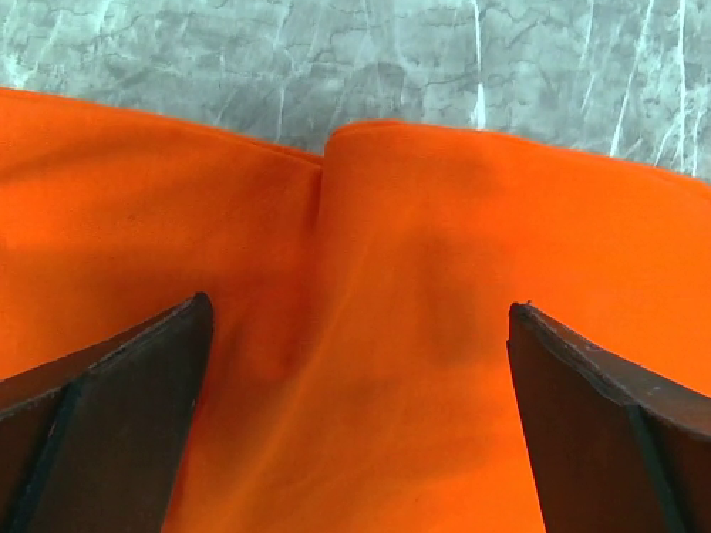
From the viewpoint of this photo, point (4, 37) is 13.0 cm away.
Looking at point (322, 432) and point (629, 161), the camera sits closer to point (322, 432).
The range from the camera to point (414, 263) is 17.0 cm.
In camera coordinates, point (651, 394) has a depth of 8.4 cm.
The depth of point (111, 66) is 13.9 cm.
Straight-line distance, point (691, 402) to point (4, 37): 15.8 cm.
